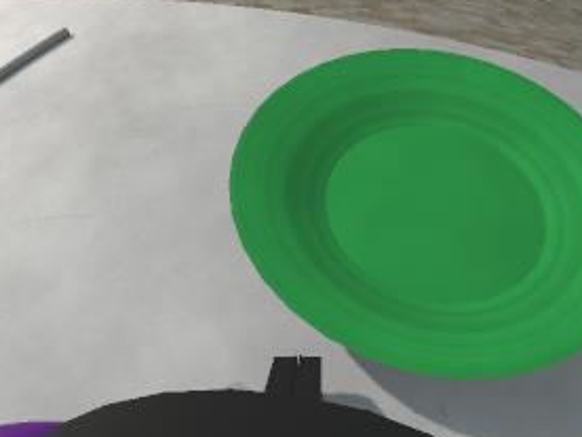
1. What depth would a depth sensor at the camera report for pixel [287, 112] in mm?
About 213 millimetres.
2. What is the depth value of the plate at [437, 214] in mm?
About 198 millimetres.
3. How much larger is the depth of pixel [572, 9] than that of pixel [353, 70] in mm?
About 1250 millimetres.
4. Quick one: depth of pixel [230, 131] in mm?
About 233 millimetres.
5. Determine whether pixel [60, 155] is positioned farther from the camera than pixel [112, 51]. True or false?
False.
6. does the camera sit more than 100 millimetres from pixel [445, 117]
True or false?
True.
